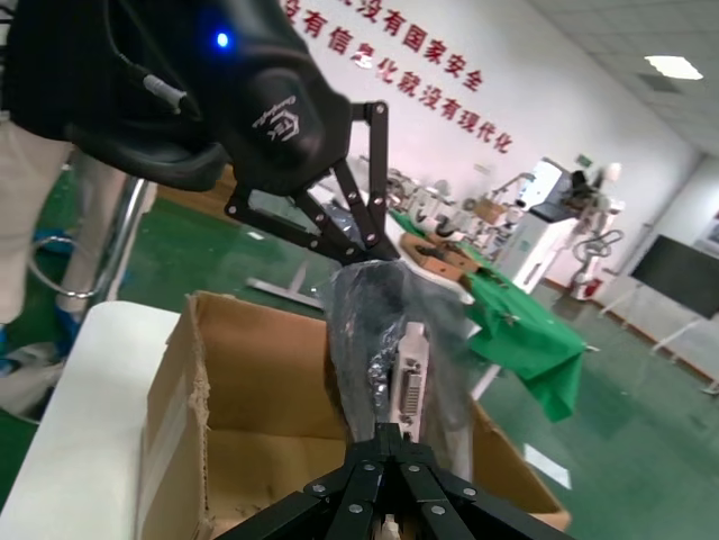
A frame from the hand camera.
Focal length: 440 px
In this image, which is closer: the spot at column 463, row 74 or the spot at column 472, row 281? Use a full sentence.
Between the spot at column 463, row 74 and the spot at column 472, row 281, the one closer to the camera is the spot at column 472, row 281.
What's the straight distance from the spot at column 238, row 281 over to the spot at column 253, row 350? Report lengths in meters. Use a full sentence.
As the crow flies, the spot at column 238, row 281 to the spot at column 253, row 350 is 2.08 m.
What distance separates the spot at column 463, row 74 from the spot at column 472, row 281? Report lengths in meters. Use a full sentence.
The distance of the spot at column 463, row 74 from the spot at column 472, row 281 is about 5.69 m.
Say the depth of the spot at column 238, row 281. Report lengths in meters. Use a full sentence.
The spot at column 238, row 281 has a depth from the camera of 2.46 m.
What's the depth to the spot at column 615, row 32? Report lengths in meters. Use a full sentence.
The z-distance from the camera to the spot at column 615, row 32 is 5.93 m.
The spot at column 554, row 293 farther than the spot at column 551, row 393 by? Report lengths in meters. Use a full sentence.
The camera's distance to the spot at column 554, row 293 is greater than its distance to the spot at column 551, row 393 by 5.68 m.
